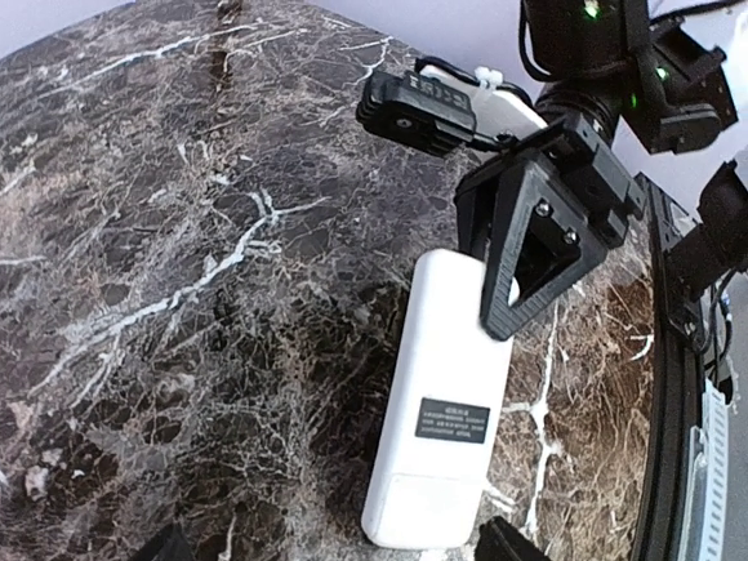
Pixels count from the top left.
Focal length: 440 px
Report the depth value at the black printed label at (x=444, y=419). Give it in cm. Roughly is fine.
18 centimeters.
